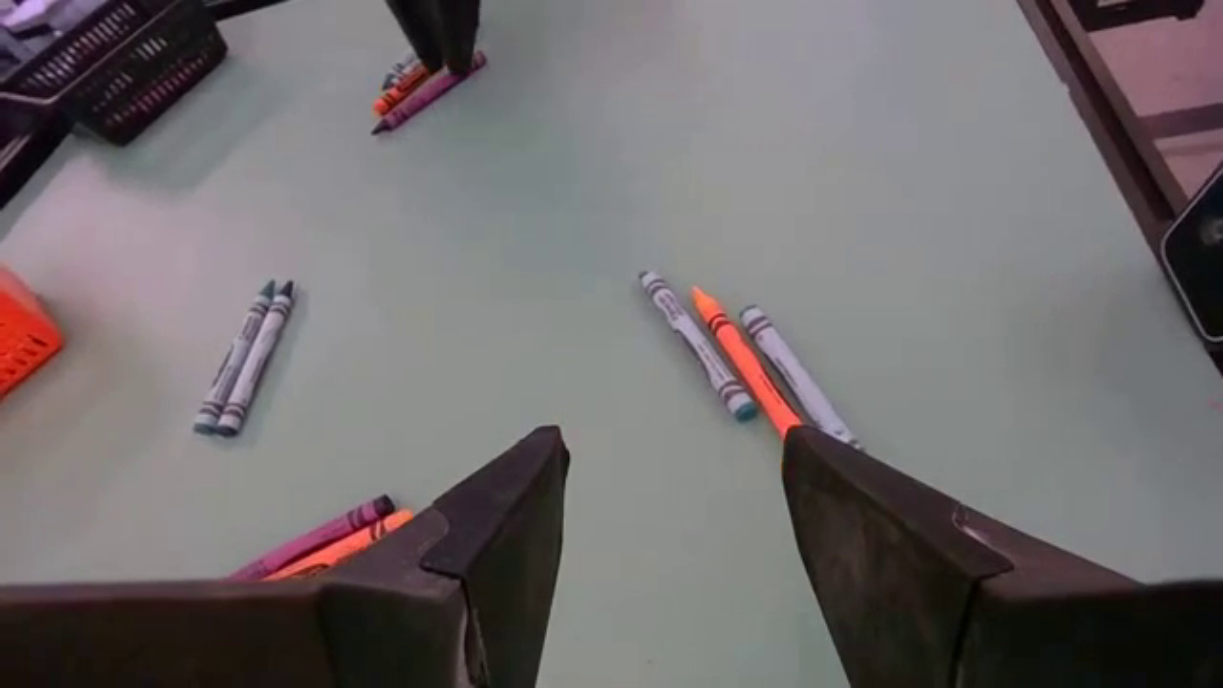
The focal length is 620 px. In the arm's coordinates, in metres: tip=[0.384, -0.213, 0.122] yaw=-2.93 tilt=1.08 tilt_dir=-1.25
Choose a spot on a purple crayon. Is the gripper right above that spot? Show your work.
Purple crayon: at (367, 515)
Spot straight below the gripper: (721, 647)
Error right in the image ≈ -0.128 m
Error up in the image ≈ 0.051 m
Image right, in the arm's axes = (cos(yaw), sin(yaw)) = (cos(-2.93), sin(-2.93)) = (-0.978, -0.210)
Image up, in the arm's axes = (-sin(yaw), cos(yaw)) = (0.210, -0.978)
Move = error right × image right + error up × image up = -0.128 × (-0.978, -0.210) + 0.051 × (0.210, -0.978) = (0.136, -0.023) m
Target = tip + move = (0.384, -0.213) + (0.136, -0.023) = (0.520, -0.236) m
Distance to move = √(0.136² + (-0.023)²) = 0.138 m
Lined up (within 0.02 m)? 0.138 ≥ 0.02, so no
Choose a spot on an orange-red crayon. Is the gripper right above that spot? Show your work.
Orange-red crayon: at (732, 335)
Spot straight below the gripper: (721, 647)
Error right in the image ≈ 0.017 m
Error up in the image ≈ 0.105 m
Image right, in the arm's axes = (cos(yaw), sin(yaw)) = (cos(-2.93), sin(-2.93)) = (-0.978, -0.210)
Image up, in the arm's axes = (-sin(yaw), cos(yaw)) = (0.210, -0.978)
Move = error right × image right + error up × image up = 0.017 × (-0.978, -0.210) + 0.105 × (0.210, -0.978) = (0.005, -0.106) m
Target = tip + move = (0.384, -0.213) + (0.005, -0.106) = (0.389, -0.319) m
Distance to move = √(0.005² + (-0.106)²) = 0.106 m
Lined up (within 0.02 m)? 0.106 ≥ 0.02, so no
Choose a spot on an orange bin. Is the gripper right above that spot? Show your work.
Orange bin: at (31, 341)
Spot straight below the gripper: (721, 647)
Error right in the image ≈ -0.377 m
Error up in the image ≈ 0.181 m
Image right, in the arm's axes = (cos(yaw), sin(yaw)) = (cos(-2.93), sin(-2.93)) = (-0.978, -0.210)
Image up, in the arm's axes = (-sin(yaw), cos(yaw)) = (0.210, -0.978)
Move = error right × image right + error up × image up = -0.377 × (-0.978, -0.210) + 0.181 × (0.210, -0.978) = (0.407, -0.098) m
Target = tip + move = (0.384, -0.213) + (0.407, -0.098) = (0.791, -0.311) m
Distance to move = √(0.407² + (-0.098)²) = 0.419 m
Lined up (within 0.02 m)? 0.419 ≥ 0.02, so no
